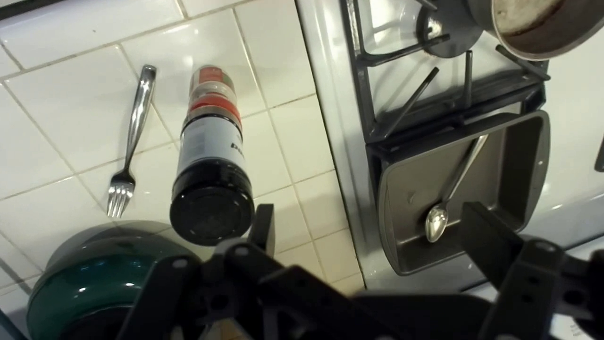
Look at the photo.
The stove seen at (344, 142) or the tiled table seen at (57, 118), farther from camera?
The stove
The tiled table seen at (57, 118) and the fork seen at (134, 127): distance? In millimetres, please. Roughly is fine.
72 mm
Along the viewing direction, how far away is the spot at (383, 118)? In millimetres, please. Roughly is fine.
455 mm
Depth comparison between the fork seen at (134, 127) and the spot at (264, 258): which is farther?
The fork seen at (134, 127)
Which one is less deep in the scene, the spot at (338, 49) or the spot at (519, 271)?
The spot at (519, 271)
